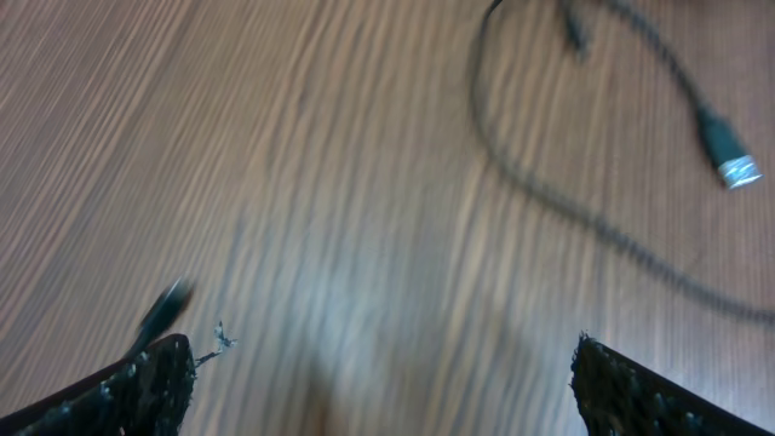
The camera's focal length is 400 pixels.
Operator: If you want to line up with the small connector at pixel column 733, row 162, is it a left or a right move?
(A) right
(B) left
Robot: A
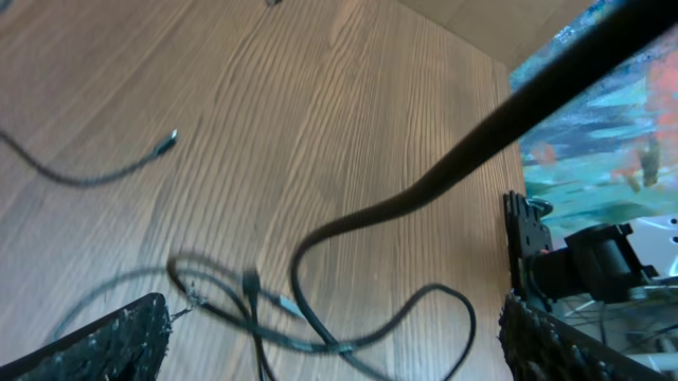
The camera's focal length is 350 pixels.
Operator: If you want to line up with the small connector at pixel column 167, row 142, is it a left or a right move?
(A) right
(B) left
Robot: B
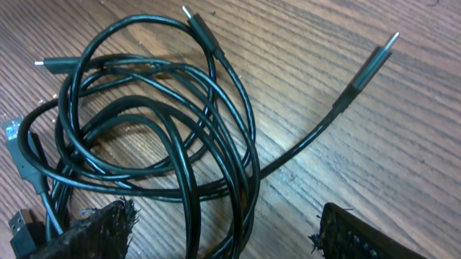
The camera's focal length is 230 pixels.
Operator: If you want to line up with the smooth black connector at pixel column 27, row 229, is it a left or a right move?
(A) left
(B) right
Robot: A
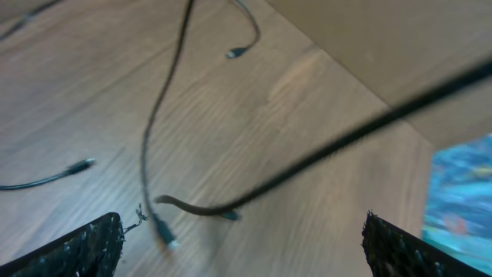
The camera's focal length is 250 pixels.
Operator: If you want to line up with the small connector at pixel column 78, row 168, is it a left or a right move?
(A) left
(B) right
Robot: A
